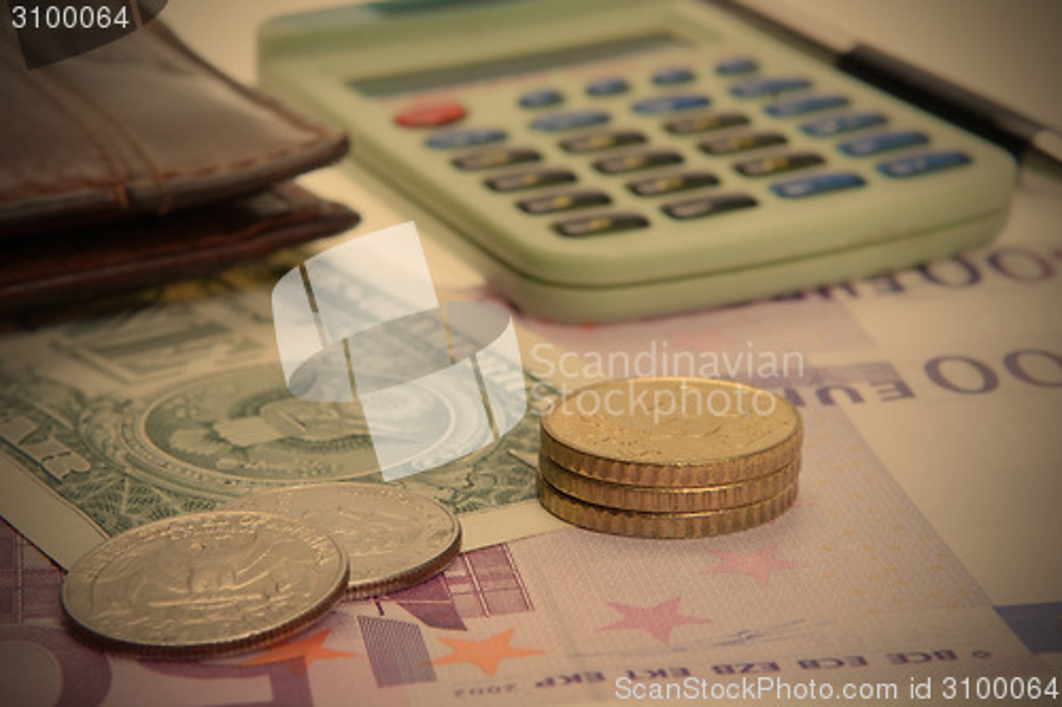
The photo places the calculator keypad at pixel (687, 145) at a depth of 30 centimetres.
Between the calculator button at pixel (708, 207) and the silver coin at pixel (204, 584), the one that lies farther from the camera is the calculator button.
As for the calculator display screen at pixel (512, 64) and the surface at (43, 565), the farther away is the calculator display screen at pixel (512, 64).
The photo places the surface at (183, 96) at a depth of 28 centimetres.
The surface at (147, 425) has a depth from the camera of 25 centimetres.
The surface at (7, 328) lies at roughly 28 centimetres from the camera.
